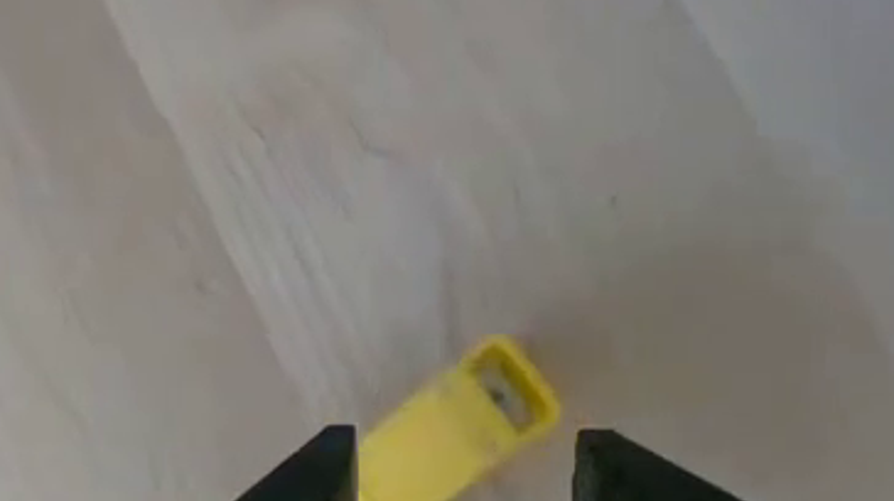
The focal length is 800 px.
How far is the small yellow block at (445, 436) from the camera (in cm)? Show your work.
Physical size ≈ 1.8 cm
Edge pixels: (415, 395), (478, 480)
Size in pixels = √((478 − 415)² + (480 − 395)²) = 106 px
Depth = focal length × physical size ÷ size in pixels = 800 × 1.8 ÷ 106 = 13.6 cm
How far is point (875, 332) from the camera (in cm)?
12.2
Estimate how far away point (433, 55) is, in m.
0.14
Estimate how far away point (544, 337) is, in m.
0.14
